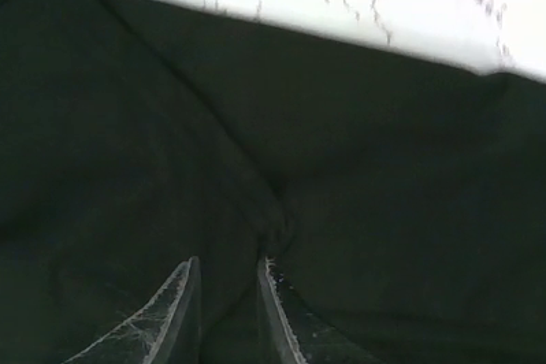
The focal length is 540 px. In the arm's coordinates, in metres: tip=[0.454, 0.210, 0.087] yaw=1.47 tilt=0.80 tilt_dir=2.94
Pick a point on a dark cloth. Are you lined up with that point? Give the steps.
Dark cloth: at (25, 141)
Where the gripper would land if it went straight down: (211, 241)
Error right in the picture ≈ -0.071 m
Error up in the picture ≈ 0.040 m
Picture right, in the arm's axes = (cos(yaw), sin(yaw)) = (cos(1.47), sin(1.47)) = (0.101, 0.995)
Picture up, in the arm's axes = (-sin(yaw), cos(yaw)) = (-0.995, 0.101)
Move = error right * picture right + error up * picture up = -0.071 * (0.101, 0.995) + 0.040 * (-0.995, 0.101) = (-0.047, -0.067) m
Goal = tip + move = (0.454, 0.210) + (-0.047, -0.067) = (0.407, 0.143) m
Distance to move = sqrt((-0.047)^2 + (-0.067)^2) = 0.082 m
Lined up (within 0.02 m)? 0.082 >= 0.02, so no
